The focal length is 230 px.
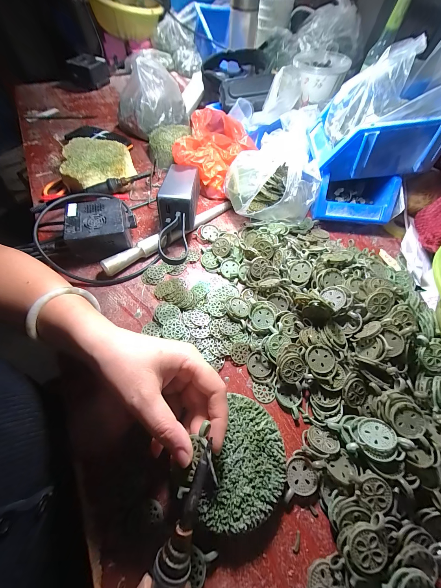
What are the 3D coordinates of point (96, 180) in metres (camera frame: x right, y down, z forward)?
(-0.213, -0.195, 0.390)

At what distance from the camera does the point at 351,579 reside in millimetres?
173

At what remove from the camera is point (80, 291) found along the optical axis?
250 millimetres

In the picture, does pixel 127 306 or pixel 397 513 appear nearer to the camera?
pixel 397 513

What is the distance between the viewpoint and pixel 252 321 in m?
0.286

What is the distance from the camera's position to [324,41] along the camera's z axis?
58.3 cm

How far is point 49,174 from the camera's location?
0.433 m

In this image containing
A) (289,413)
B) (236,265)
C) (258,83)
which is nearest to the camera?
(289,413)

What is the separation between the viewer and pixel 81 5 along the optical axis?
0.768m

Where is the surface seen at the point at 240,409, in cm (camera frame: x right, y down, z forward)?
(2.0, 11.5, 22.5)

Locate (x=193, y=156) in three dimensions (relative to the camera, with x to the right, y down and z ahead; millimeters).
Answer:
(-44, -227, 374)

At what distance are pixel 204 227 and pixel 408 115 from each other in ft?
0.996

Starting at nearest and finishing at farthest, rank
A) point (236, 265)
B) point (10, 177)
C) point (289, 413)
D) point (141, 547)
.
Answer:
point (141, 547)
point (289, 413)
point (236, 265)
point (10, 177)

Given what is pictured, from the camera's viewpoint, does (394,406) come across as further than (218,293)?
No

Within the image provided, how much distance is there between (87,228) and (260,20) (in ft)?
2.444

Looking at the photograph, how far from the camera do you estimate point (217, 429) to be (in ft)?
0.601

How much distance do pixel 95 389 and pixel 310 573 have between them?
247 mm

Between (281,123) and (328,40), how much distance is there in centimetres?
42.4

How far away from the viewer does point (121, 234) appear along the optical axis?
308 mm

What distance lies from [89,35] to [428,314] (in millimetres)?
1240

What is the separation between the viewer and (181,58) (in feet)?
2.176

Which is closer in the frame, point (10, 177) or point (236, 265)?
point (236, 265)

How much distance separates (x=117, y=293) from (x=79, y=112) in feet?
1.776
